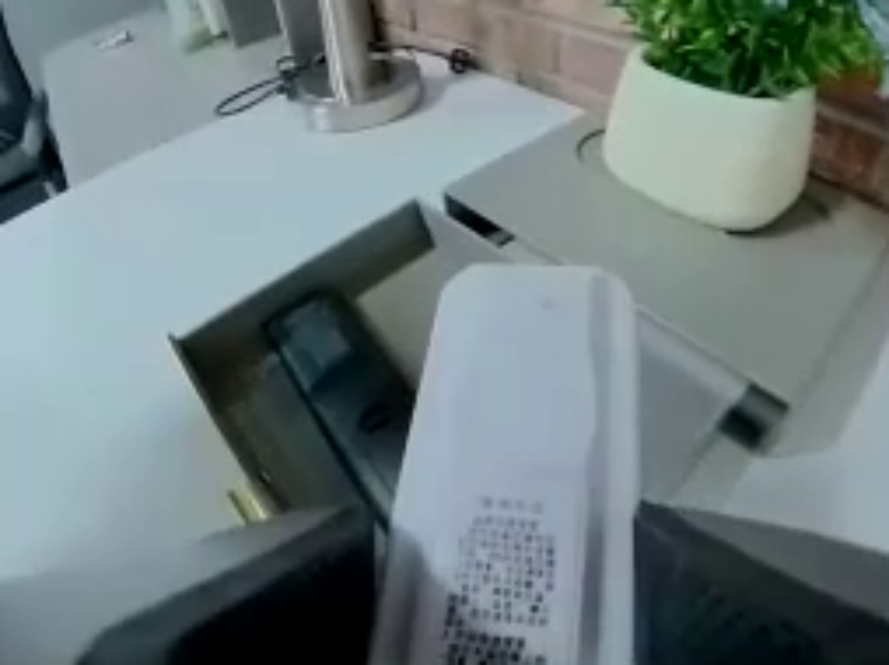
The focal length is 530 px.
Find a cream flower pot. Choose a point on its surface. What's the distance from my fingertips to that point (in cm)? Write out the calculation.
Where the fingertips would meet: pixel (467, 510), depth ~ 10.7 cm
Cream flower pot: pixel (722, 159), depth ~ 27.2 cm
Ahead = object depth - fingertip depth = 27.2 - 10.7 = 16.5 cm
Right of the fingertips ~ 12.7 cm
Down from the fingertips ~ -10.8 cm
Straight-line distance = sqrt(ahead**2 + right**2 + down**2) = sqrt(16.5**2 + 12.7**2 + (-10.8)**2) = 23.5 cm
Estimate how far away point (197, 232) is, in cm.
40.1
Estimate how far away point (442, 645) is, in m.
0.077
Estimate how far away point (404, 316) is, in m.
0.319
